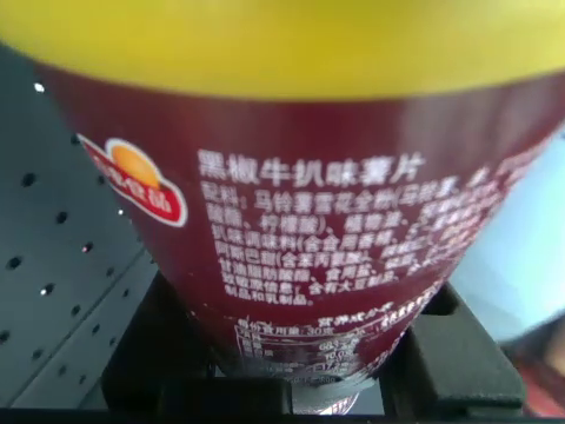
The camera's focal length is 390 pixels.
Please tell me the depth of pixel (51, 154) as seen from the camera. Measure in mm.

roughly 138 mm

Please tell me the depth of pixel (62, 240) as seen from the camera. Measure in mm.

roughly 156 mm

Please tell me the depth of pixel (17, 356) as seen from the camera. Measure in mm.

roughly 157 mm

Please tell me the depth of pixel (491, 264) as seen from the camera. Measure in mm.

roughly 272 mm

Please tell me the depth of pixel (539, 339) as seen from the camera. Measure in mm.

roughly 187 mm

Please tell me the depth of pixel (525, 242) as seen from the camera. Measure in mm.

roughly 284 mm

